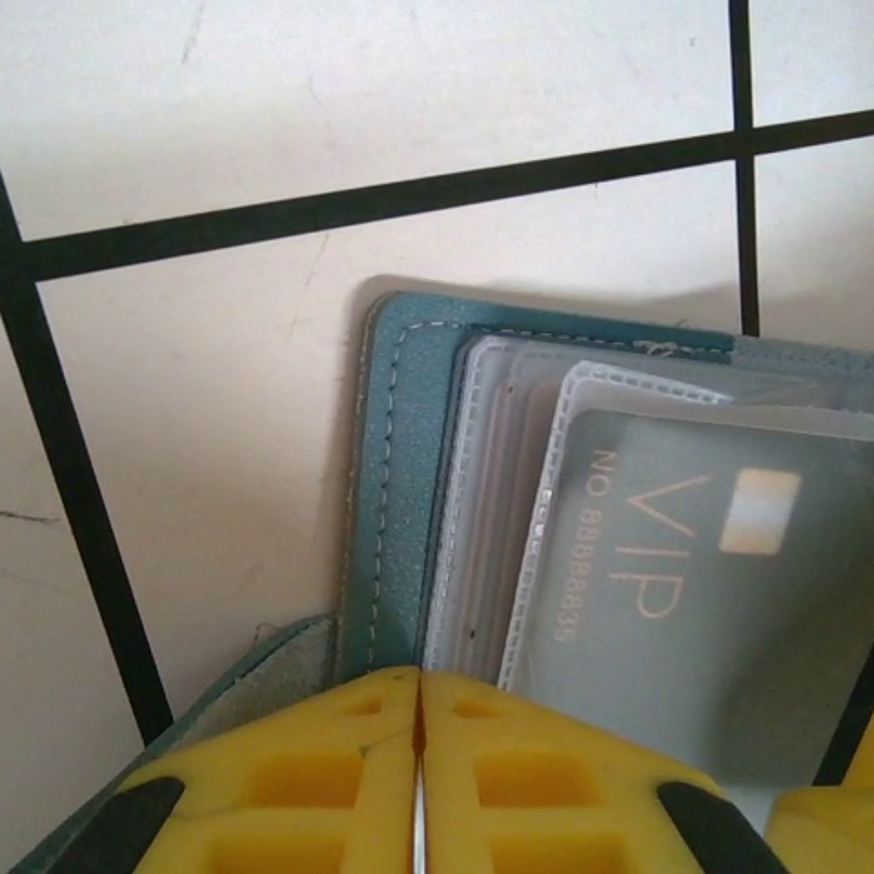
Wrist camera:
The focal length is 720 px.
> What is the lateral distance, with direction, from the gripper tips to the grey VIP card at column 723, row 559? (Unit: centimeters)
Right 3.9cm
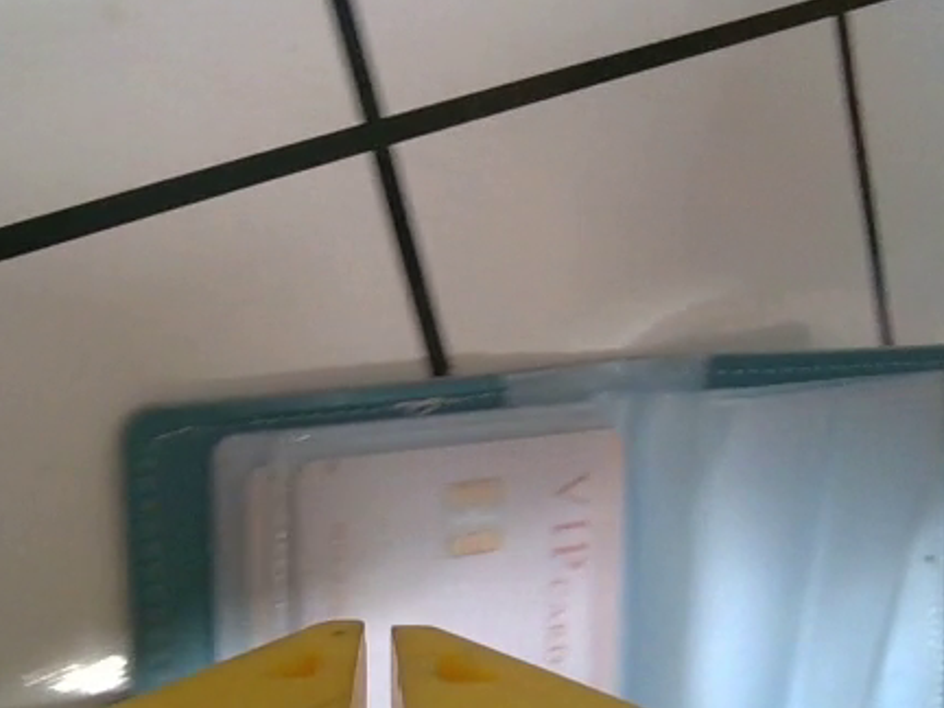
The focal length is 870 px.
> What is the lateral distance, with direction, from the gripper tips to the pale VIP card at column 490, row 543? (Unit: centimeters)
Right 1.8cm
